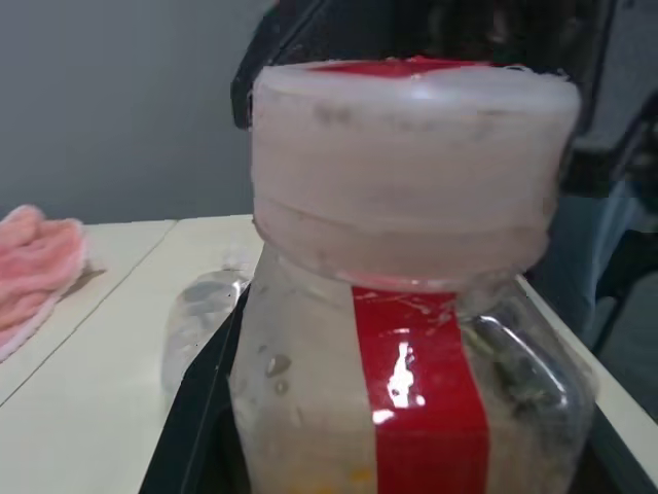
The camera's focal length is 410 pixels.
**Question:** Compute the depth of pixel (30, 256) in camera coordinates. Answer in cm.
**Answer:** 40.3 cm

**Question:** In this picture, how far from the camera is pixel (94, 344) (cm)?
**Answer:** 31.5 cm

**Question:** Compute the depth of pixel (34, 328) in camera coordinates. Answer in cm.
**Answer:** 33.3 cm

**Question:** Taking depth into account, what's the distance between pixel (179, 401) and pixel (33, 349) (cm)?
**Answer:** 33.0 cm

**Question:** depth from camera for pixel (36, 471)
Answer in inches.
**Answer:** 8.4 in

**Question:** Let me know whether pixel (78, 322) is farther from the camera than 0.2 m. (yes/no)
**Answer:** Yes

